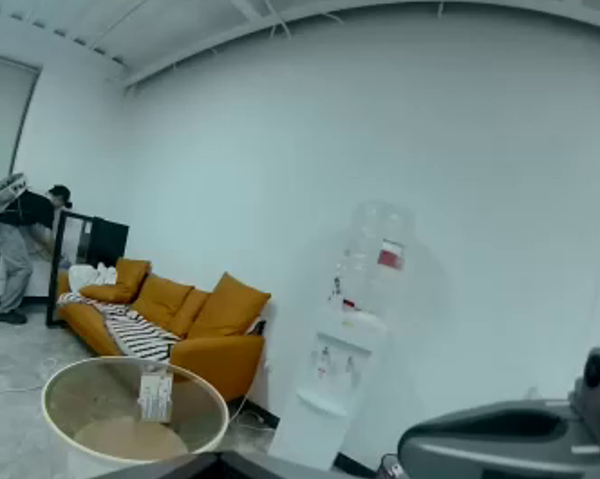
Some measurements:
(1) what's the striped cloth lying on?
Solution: the sofa
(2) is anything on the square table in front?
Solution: The table in front is round, not square, and there's a small whitish item on it.
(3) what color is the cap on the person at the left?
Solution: black
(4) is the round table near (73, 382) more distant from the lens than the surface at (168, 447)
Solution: No
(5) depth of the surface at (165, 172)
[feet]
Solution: 6.8
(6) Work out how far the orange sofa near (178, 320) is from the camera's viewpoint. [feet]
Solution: 4.8
